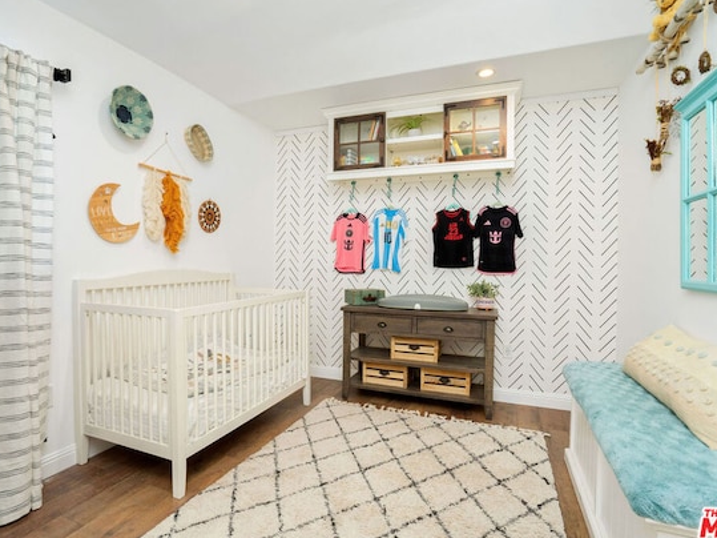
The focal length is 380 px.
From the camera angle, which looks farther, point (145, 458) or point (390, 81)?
point (390, 81)

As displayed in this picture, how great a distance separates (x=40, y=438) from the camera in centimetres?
165

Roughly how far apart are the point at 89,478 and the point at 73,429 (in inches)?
11.8

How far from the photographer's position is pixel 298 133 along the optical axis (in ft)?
11.9

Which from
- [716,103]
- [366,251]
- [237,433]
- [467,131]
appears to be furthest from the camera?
[366,251]

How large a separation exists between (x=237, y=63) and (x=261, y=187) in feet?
3.82

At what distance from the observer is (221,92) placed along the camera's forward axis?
2887mm

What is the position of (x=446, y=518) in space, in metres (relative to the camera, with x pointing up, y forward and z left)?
(-1.05, 1.62, -0.36)

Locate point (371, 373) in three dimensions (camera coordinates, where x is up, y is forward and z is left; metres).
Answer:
(-0.82, 3.01, -0.09)

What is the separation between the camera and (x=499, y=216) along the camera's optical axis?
9.93 ft

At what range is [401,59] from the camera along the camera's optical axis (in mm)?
2483

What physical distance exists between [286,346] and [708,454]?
209cm

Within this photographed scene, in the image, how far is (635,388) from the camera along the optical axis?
166cm

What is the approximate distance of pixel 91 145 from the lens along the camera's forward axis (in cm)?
204

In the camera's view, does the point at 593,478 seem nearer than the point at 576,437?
Yes

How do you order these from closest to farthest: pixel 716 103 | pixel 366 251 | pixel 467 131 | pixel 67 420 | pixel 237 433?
pixel 716 103
pixel 67 420
pixel 237 433
pixel 467 131
pixel 366 251

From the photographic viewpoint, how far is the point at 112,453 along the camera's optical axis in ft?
6.81

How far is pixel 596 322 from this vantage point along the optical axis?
2.91 meters

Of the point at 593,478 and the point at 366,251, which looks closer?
the point at 593,478

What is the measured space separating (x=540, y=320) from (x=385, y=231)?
55.9 inches

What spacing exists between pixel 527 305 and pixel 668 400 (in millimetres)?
1670

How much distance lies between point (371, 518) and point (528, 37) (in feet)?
8.62

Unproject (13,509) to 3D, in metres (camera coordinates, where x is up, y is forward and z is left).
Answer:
(-0.99, 1.49, 1.43)
